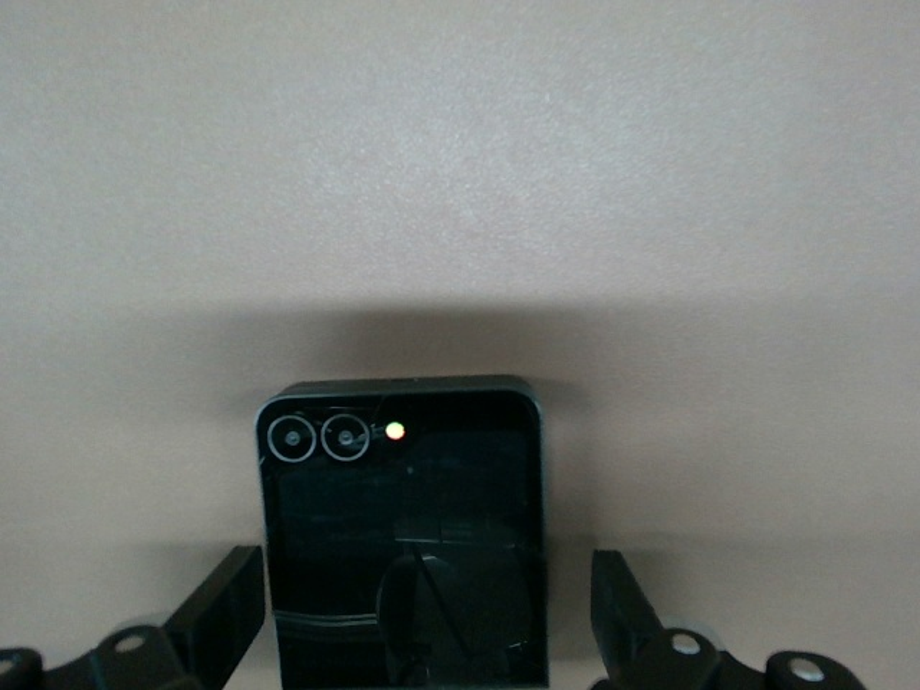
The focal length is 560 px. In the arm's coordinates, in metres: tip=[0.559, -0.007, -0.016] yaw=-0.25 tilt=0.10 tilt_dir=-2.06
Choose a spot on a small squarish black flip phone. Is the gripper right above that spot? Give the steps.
Small squarish black flip phone: pixel (404, 534)
Spot straight below the gripper: (429, 561)
Error right in the picture: about -0.004 m
Error up in the picture: about 0.023 m
Picture right, in the arm's axes = (cos(yaw), sin(yaw)) = (cos(-0.25), sin(-0.25)) = (0.969, -0.247)
Picture up, in the arm's axes = (-sin(yaw), cos(yaw)) = (0.247, 0.969)
Move = error right * picture right + error up * picture up = -0.004 * (0.969, -0.247) + 0.023 * (0.247, 0.969) = (0.002, 0.023) m
New position = tip + move = (0.559, -0.007) + (0.002, 0.023) = (0.561, 0.016) m
Length of the move = sqrt(0.002^2 + 0.023^2) = 0.023 m
Lined up (within 0.02 m)? 0.023 >= 0.02, so no
